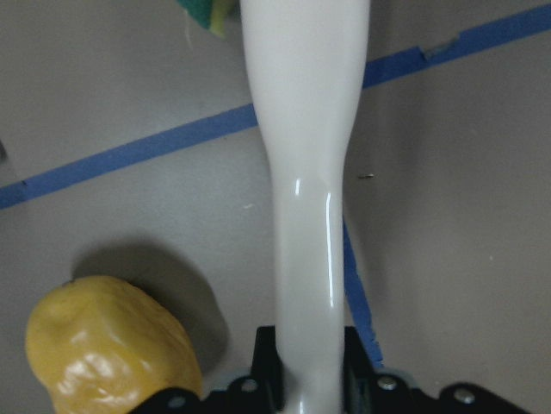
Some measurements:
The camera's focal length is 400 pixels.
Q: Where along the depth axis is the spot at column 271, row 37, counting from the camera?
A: 11.3 cm
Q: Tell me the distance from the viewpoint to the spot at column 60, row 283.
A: 21.2 cm
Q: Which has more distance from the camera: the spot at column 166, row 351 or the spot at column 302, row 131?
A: the spot at column 166, row 351
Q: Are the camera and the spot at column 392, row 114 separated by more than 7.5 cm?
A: yep
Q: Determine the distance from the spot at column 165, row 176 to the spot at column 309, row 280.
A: 10.0 cm
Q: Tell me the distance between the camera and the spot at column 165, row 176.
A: 18.9 cm
